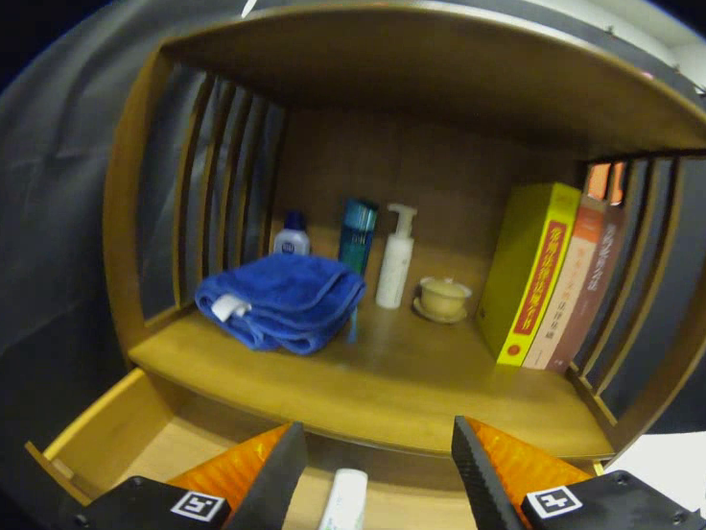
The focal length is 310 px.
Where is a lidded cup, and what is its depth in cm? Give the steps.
Pixel: (444, 298)
Opposite edges: (415, 293), (465, 306)
Size in the image = √((465 − 415)² + (306 − 293)²) = 52 px
Physical size ≈ 8.8 cm
Distance = focal length × physical size / size in the image = 310 × 8.8 / 52 = 52.5 cm
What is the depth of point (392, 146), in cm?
50.4
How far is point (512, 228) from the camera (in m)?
0.462
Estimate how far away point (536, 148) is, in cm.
45.8
